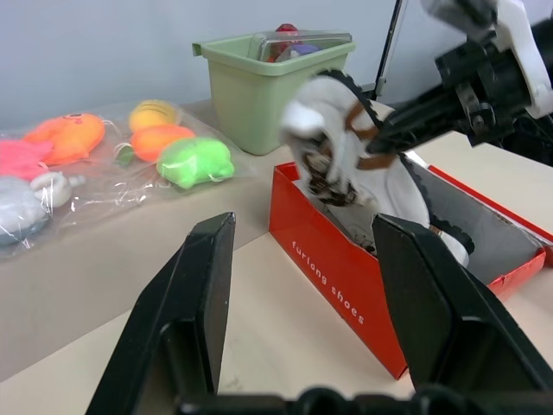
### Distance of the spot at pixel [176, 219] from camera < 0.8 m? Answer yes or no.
yes

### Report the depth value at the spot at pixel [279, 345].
The depth is 27.3 cm.

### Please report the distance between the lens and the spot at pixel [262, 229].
Around 38.8 cm.

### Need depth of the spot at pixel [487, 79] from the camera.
Somewhere near 19.5 cm.

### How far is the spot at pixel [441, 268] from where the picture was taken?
I'd say 6.9 cm.

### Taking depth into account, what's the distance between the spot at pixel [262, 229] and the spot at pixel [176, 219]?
9.8 cm or so.

